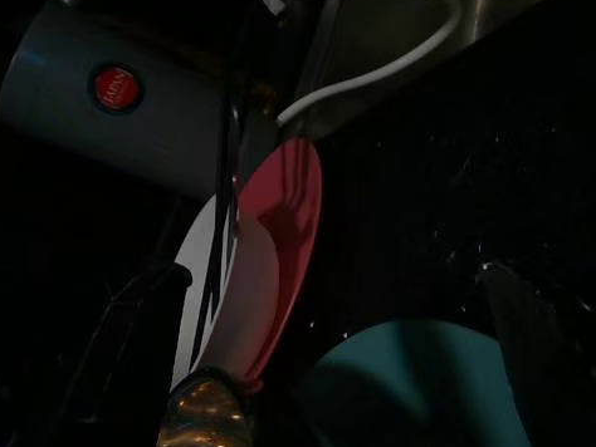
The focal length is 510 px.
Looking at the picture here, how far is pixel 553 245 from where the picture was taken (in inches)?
6.63

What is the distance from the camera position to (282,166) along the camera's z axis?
0.40m

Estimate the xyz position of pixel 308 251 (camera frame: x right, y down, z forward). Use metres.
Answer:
(0.006, 0.017, 0.304)

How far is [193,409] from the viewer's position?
18.7 cm

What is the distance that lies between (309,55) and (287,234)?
0.878 feet

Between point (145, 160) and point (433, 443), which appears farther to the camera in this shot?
point (145, 160)

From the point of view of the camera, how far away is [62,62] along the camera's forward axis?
0.41 meters

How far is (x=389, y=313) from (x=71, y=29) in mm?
364

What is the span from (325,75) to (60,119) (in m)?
0.26

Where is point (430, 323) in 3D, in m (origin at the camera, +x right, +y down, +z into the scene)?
(0.048, 0.036, 0.189)

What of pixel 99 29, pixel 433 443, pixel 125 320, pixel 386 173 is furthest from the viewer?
pixel 99 29

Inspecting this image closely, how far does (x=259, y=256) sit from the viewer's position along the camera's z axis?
317 mm

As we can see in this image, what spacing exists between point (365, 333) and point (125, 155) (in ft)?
1.05

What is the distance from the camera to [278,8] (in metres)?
0.58

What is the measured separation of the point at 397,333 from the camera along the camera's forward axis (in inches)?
7.96

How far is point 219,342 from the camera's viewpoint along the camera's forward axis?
296 millimetres

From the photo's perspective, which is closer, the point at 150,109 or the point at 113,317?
the point at 113,317

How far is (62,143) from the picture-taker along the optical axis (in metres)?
0.46

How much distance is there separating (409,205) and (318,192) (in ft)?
0.25

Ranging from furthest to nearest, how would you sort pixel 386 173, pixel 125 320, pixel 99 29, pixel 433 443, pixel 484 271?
pixel 99 29 > pixel 386 173 > pixel 433 443 > pixel 484 271 > pixel 125 320

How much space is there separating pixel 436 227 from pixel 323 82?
0.34 metres

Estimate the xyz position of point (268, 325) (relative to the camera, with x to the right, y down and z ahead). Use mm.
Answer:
(-18, 61, 312)

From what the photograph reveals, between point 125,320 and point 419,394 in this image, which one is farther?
point 419,394
